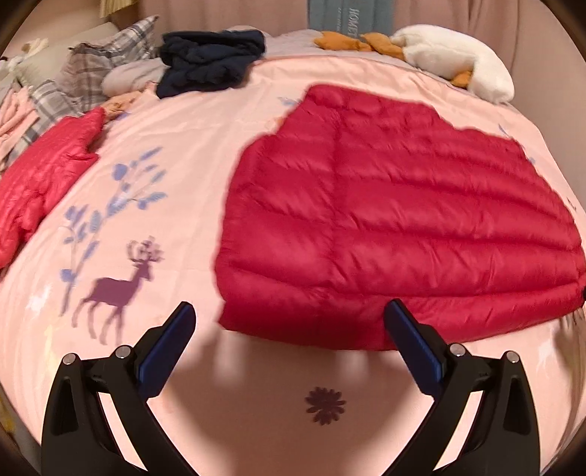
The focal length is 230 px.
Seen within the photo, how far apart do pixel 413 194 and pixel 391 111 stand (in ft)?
0.412

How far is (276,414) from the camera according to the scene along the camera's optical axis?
0.365 ft

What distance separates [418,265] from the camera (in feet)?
0.339

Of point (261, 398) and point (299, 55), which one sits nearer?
point (261, 398)

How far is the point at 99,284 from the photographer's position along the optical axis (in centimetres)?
16.4

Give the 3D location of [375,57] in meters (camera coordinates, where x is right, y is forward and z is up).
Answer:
(0.242, 0.486, 0.529)

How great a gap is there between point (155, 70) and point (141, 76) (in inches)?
1.94

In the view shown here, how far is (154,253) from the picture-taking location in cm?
18.8

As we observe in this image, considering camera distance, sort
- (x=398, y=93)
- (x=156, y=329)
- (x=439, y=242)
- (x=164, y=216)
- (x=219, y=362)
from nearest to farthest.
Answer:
(x=156, y=329), (x=439, y=242), (x=219, y=362), (x=164, y=216), (x=398, y=93)

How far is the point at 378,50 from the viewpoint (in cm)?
58.1

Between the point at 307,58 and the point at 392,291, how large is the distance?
589 mm

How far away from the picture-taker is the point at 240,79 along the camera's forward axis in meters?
0.445

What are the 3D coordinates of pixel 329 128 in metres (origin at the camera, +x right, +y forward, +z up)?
(0.031, 0.175, 0.091)

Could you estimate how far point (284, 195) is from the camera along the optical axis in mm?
129

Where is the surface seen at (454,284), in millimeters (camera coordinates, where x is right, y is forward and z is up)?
(87, 100, -25)

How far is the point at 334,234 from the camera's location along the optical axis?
4.54 inches

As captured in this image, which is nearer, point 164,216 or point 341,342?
point 341,342

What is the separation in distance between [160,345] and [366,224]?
4.38 inches

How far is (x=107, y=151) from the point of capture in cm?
32.8

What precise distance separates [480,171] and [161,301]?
0.876 ft

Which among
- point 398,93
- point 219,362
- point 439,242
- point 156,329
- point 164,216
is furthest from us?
point 398,93

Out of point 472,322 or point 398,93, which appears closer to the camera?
point 472,322

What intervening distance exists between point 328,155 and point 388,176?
42mm
